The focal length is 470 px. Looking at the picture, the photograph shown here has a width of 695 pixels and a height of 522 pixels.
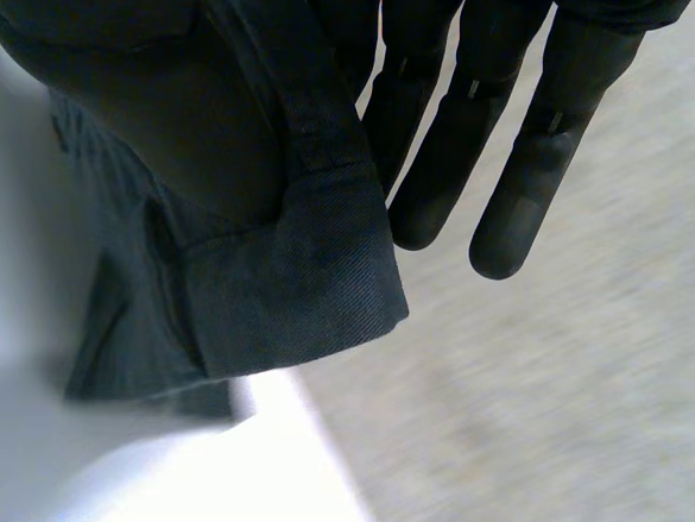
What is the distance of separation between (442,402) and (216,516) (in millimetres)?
266

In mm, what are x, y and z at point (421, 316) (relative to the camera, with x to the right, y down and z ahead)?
(83, 63, 529)

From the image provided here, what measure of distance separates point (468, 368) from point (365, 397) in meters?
0.122

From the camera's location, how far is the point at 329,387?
1.798ft

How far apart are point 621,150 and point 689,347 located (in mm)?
212

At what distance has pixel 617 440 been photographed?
0.475 metres

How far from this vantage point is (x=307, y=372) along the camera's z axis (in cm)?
55.4

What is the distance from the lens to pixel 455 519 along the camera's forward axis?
50.9 cm

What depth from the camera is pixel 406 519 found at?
522 millimetres

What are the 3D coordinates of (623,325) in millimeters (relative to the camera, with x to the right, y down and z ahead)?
(286, 67, 480)

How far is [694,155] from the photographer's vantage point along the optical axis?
0.468 meters

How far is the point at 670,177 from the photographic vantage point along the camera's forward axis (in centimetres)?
47.3

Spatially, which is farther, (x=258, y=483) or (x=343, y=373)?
(x=343, y=373)

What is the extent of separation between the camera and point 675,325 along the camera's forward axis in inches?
18.42

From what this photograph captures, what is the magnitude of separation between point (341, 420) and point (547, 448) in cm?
22.5

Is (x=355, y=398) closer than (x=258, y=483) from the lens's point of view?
No

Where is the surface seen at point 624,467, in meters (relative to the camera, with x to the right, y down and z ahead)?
(0.284, 0.212, 0.472)

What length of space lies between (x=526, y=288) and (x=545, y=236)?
6.0 cm

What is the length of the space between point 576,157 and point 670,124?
9.5 centimetres

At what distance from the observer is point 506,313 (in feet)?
1.665
